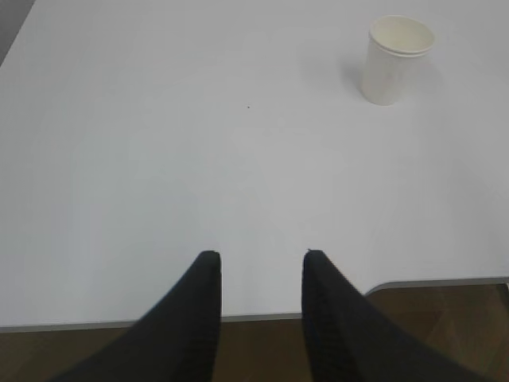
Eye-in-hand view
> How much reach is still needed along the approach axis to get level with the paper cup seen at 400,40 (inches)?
15.8 in
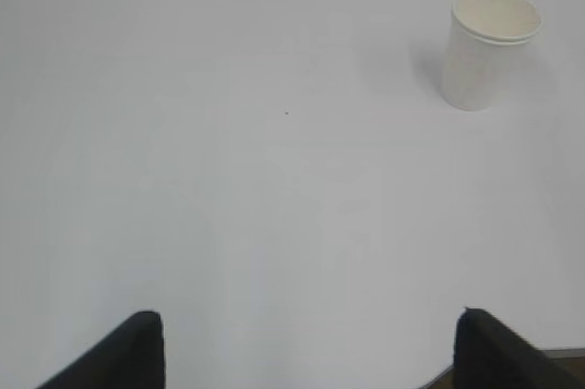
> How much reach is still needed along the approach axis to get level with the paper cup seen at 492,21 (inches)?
15.9 in
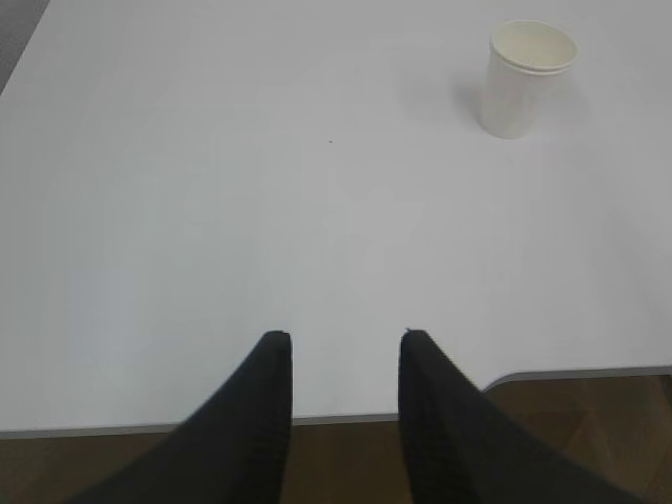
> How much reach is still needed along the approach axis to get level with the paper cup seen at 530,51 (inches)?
15.8 in
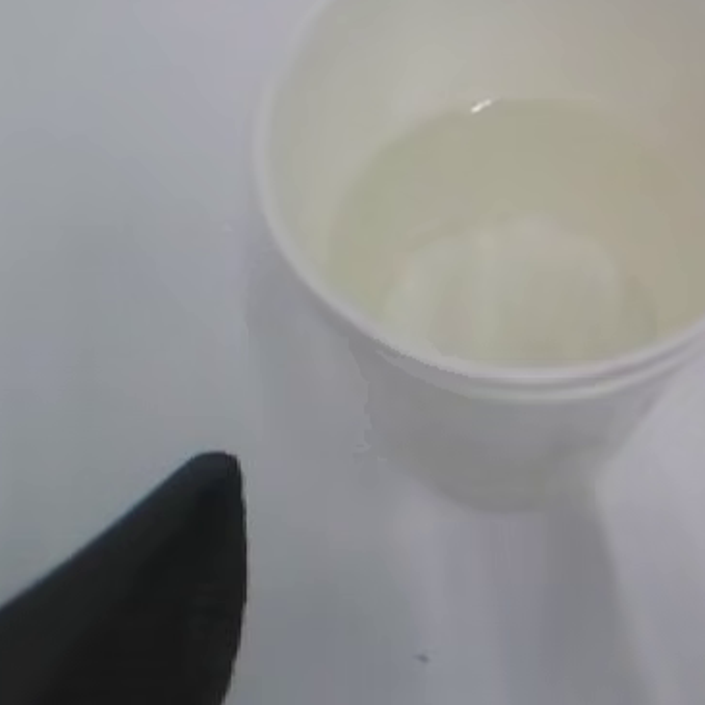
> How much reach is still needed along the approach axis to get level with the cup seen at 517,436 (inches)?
2.5 in
